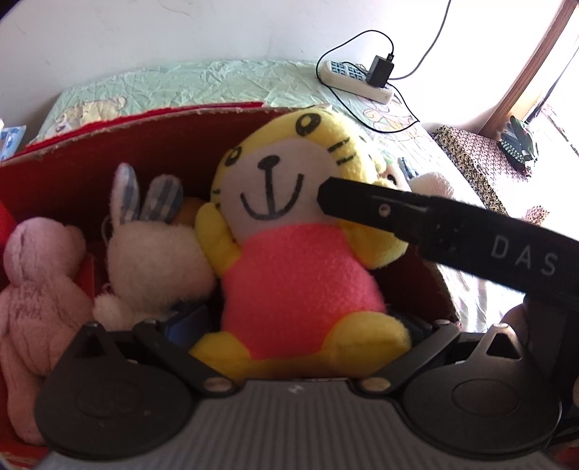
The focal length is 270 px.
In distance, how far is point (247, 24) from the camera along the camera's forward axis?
1.392 ft

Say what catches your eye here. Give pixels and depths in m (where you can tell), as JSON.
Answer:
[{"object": "yellow tiger plush", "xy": [290, 253], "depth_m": 0.127}, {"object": "white rabbit plush", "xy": [156, 260], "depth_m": 0.131}, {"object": "pink plush", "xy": [33, 289]}]

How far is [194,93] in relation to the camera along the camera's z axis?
38.7 centimetres

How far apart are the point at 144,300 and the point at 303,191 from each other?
0.342 ft

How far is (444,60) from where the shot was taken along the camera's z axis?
660 mm

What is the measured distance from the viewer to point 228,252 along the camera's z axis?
14.3cm

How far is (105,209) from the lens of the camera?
18.3 centimetres

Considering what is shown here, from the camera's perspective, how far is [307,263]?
124 mm

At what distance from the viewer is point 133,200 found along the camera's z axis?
16.3 centimetres

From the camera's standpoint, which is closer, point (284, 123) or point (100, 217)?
point (284, 123)

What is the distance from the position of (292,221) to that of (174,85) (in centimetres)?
43.3

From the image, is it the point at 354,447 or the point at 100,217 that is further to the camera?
the point at 100,217

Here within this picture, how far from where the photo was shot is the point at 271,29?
0.454 meters

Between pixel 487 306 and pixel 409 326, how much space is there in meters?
0.308

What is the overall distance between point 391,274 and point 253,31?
1.860 ft

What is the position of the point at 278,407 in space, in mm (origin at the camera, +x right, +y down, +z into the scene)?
(-4, 38, 53)

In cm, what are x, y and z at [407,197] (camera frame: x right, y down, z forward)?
(3.8, -1.5, 8.7)

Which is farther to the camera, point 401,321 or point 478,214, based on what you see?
point 401,321
